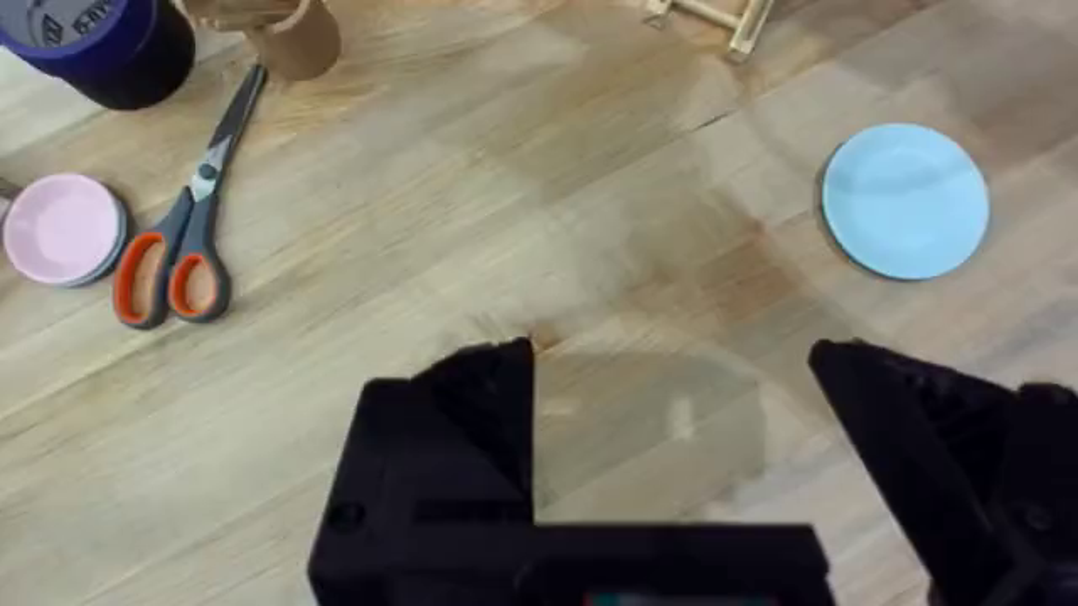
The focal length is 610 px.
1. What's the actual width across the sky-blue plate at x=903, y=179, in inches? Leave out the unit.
4.5
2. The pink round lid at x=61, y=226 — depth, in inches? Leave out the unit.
17.1
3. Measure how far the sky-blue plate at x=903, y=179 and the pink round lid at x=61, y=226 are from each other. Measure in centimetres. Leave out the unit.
60.0
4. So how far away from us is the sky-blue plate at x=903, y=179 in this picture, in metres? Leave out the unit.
0.437
